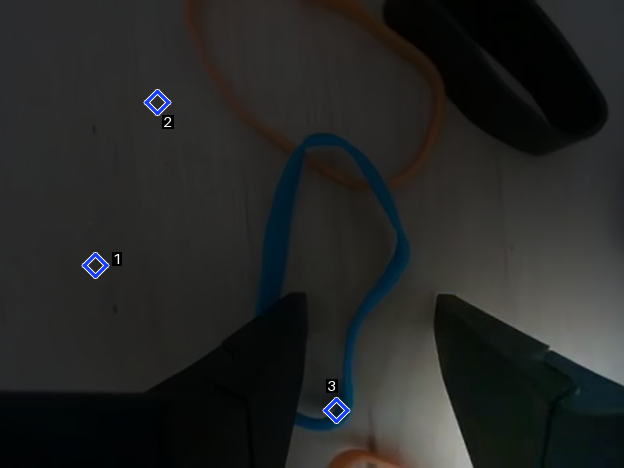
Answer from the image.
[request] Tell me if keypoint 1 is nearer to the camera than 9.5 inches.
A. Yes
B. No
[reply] A.
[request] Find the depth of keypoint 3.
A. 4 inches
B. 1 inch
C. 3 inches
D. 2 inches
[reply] A.
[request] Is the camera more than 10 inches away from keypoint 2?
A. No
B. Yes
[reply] A.
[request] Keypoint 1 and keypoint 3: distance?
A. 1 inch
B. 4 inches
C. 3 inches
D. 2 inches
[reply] C.
